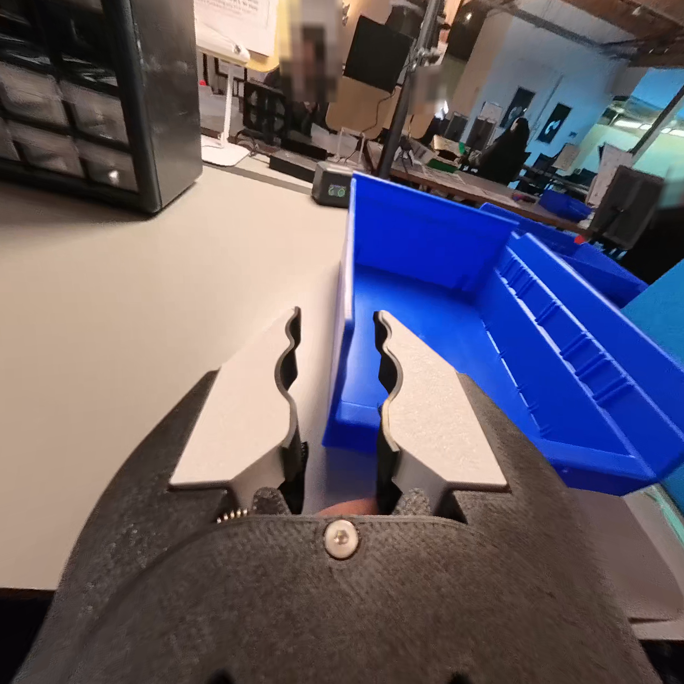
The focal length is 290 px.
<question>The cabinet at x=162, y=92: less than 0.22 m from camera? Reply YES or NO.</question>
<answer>NO.</answer>
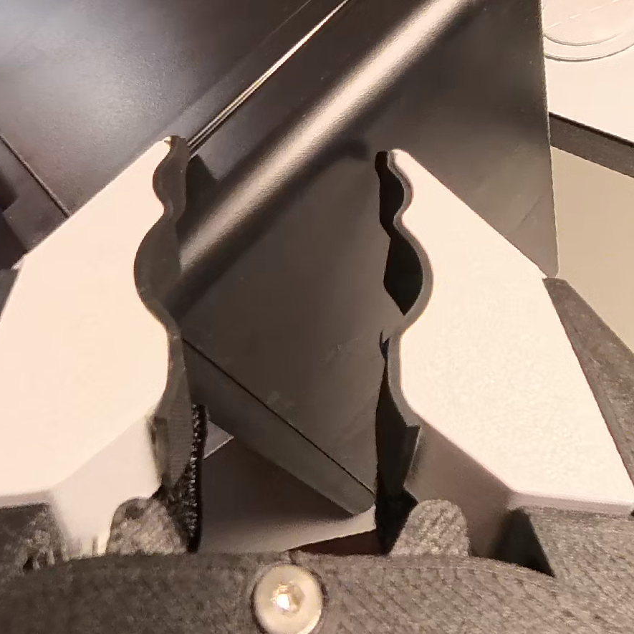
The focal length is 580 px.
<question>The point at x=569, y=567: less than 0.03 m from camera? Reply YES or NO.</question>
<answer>NO.</answer>
